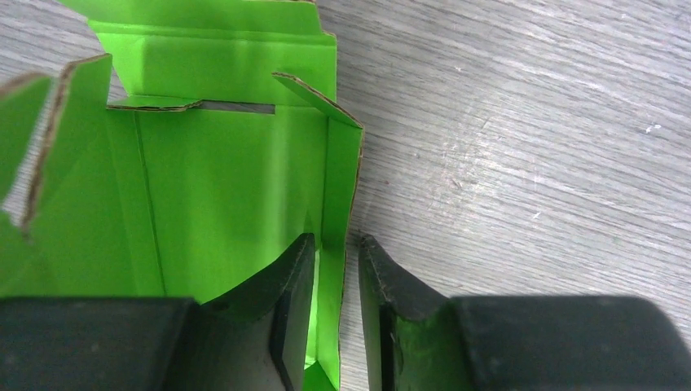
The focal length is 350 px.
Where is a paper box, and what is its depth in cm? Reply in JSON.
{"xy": [181, 186], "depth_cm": 14.2}
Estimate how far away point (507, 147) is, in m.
0.13
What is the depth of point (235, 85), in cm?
12.8
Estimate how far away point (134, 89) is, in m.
0.13
